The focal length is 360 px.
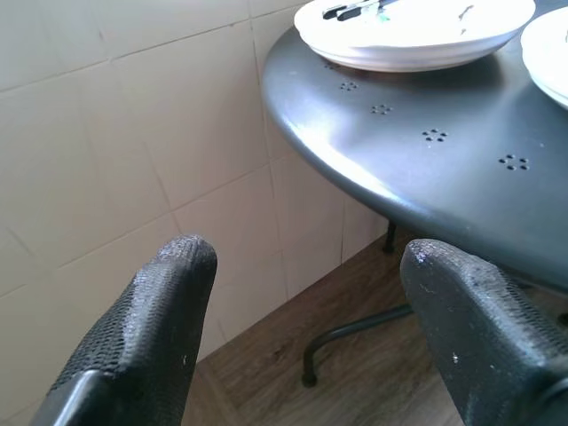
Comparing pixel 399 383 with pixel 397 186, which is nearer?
pixel 397 186

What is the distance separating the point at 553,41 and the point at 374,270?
78.3cm

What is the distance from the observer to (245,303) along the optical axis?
0.870 m

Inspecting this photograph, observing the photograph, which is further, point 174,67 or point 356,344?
point 356,344

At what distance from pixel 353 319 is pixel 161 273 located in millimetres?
905

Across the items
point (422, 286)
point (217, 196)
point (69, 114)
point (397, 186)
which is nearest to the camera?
point (422, 286)

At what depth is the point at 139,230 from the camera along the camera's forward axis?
1.861ft

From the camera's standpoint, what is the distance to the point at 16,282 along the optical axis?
494mm

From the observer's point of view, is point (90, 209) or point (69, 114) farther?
point (90, 209)

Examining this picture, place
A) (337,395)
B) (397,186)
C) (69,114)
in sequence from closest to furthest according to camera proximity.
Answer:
(397,186) < (69,114) < (337,395)

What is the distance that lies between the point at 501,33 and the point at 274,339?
79.3cm

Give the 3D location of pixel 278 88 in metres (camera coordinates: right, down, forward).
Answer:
(-0.007, -0.134, 0.379)

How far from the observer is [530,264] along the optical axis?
186 millimetres

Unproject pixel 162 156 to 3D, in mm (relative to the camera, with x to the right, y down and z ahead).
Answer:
(-177, -85, 520)

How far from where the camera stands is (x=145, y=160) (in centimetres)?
50.6

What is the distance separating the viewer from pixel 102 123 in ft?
1.462

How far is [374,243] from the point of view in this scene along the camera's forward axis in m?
1.088

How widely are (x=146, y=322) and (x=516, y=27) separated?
0.361 m

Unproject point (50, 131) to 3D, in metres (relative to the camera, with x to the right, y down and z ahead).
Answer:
(-0.273, -0.098, 0.416)

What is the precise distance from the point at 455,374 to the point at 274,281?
2.712 feet

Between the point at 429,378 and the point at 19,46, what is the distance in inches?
36.28

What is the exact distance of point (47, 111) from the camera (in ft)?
1.322

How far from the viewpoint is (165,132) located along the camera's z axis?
1.646 ft
